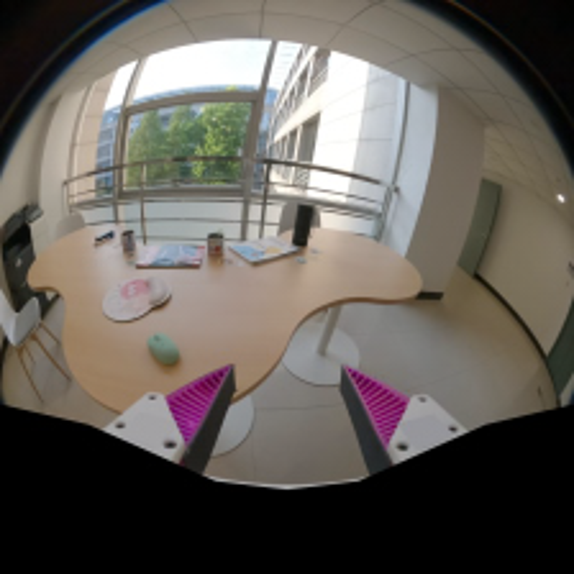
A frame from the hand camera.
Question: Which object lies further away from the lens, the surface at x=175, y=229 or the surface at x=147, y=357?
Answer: The surface at x=175, y=229.

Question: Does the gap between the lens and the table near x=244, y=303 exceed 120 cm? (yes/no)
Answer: No.

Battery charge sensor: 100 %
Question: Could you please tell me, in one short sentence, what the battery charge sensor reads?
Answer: The battery charge sensor reads 100 %.

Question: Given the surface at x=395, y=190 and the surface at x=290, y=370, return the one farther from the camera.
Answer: The surface at x=395, y=190.

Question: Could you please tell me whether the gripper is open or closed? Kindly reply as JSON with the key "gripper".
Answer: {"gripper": "open"}

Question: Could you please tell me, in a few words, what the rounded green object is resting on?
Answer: On the wooden table.

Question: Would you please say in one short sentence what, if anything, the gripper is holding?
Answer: The gripper is not holding anything.

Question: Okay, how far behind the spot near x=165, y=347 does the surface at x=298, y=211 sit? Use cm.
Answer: Roughly 61.4 cm.

